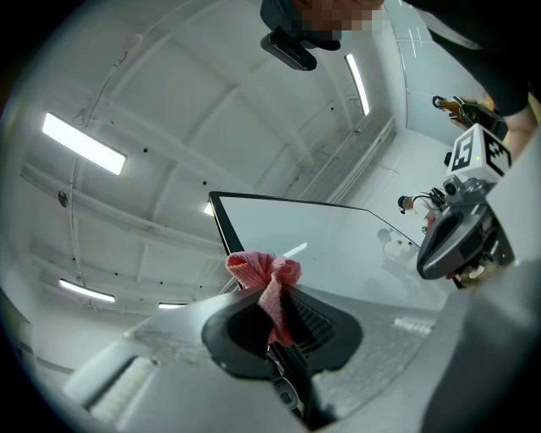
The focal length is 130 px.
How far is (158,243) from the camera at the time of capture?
1692mm

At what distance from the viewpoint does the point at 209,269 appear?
8.862 ft

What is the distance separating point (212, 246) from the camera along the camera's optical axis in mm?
2489

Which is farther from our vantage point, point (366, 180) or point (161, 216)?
point (366, 180)

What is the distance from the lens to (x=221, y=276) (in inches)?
119.40

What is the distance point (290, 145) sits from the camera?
2.332m

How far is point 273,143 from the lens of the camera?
2.152 m

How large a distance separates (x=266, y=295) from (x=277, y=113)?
2.582 meters

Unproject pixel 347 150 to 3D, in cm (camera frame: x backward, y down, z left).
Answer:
(-257.8, -169.7, -175.3)

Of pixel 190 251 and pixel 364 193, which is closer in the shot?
pixel 190 251

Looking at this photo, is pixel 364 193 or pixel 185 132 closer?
pixel 185 132

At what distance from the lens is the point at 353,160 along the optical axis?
256.2cm

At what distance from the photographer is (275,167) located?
2.461 m

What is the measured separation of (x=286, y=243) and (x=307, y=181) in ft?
10.489

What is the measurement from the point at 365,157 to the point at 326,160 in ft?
2.895

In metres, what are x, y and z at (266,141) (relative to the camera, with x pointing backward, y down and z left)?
(-2.078, -1.429, 0.123)

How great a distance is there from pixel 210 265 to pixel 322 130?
4.011 metres

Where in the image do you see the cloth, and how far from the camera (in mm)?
(264, 279), 106 mm
